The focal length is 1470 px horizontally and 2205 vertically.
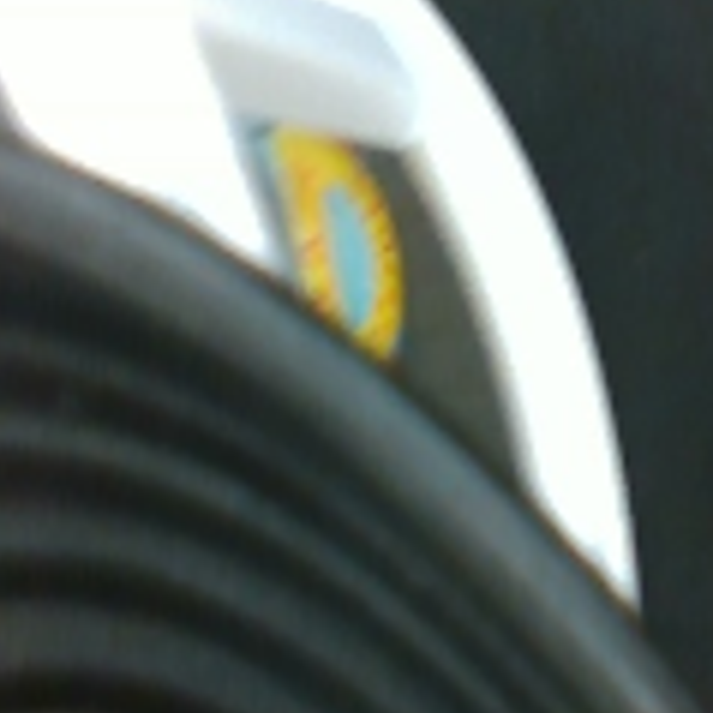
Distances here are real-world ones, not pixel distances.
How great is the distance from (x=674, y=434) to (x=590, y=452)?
0.025m

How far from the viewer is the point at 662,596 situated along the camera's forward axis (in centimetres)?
36.3

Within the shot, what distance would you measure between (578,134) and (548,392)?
48mm

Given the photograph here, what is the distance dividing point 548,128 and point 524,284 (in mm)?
33

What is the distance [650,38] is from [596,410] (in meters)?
0.062

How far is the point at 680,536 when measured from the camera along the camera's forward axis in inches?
14.19

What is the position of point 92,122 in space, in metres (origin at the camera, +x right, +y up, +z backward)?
(-0.037, 0.022, -0.212)

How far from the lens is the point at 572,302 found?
14.15 inches

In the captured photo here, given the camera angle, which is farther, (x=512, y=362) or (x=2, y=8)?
(x=512, y=362)

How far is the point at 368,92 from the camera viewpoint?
0.325 m

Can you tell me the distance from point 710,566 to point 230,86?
0.516 feet

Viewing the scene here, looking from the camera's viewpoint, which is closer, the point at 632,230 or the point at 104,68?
the point at 104,68

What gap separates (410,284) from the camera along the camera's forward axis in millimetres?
358

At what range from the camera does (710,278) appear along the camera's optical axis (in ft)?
1.167

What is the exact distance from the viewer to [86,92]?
0.212 meters

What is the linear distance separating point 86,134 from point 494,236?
157mm

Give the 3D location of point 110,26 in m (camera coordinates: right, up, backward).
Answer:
(-0.035, 0.031, -0.213)

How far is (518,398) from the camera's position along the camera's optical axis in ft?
1.140

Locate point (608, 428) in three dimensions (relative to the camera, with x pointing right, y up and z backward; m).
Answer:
(0.063, -0.012, -0.365)

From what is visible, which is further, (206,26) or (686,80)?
(686,80)

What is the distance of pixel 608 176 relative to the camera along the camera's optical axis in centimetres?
36.4
